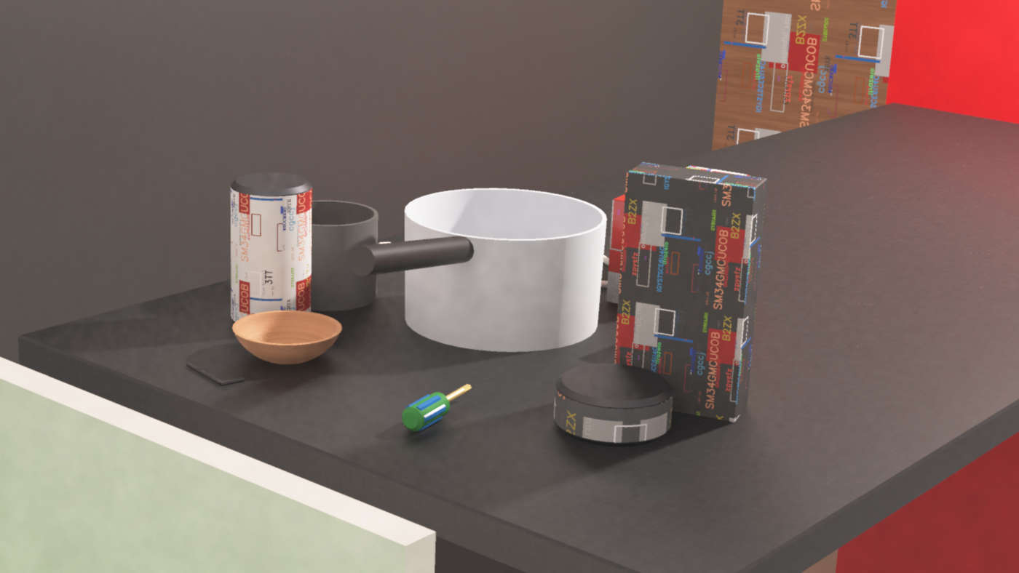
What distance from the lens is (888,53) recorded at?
3984 mm

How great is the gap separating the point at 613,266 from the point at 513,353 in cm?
17.5

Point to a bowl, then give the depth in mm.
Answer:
(287, 335), 1398 mm

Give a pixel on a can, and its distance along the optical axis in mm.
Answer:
[270, 243], 1399 mm

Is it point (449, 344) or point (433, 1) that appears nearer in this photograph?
point (449, 344)

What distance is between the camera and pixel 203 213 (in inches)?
76.71

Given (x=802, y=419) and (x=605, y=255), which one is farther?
(x=605, y=255)

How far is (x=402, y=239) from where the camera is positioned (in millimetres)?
1714

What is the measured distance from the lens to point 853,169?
2.097m

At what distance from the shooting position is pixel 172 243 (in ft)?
6.305

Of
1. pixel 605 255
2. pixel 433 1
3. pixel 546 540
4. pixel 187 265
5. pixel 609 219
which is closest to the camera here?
pixel 546 540

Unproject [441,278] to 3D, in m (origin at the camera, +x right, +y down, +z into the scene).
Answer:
(-0.055, -0.007, 1.403)

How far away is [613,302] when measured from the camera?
5.060 feet

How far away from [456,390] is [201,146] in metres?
0.719

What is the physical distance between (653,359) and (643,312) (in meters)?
0.037

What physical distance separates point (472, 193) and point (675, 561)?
556mm

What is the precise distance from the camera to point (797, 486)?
1.168 meters

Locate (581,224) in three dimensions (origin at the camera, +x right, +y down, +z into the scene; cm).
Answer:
(6.3, -5.4, 150.7)

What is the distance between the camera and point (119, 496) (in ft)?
2.915
